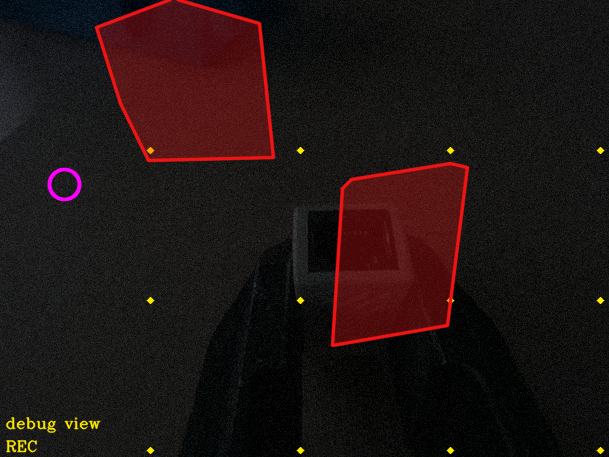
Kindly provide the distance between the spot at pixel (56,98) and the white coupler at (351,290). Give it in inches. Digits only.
6.7

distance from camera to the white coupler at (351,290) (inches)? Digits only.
2.7

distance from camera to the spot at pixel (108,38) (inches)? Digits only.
6.9

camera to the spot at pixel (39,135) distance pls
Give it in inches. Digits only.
5.9

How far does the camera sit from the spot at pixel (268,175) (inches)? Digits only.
5.2

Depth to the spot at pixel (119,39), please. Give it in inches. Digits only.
6.8

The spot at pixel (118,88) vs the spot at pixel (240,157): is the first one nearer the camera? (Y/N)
N

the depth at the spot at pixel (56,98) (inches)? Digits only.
6.5

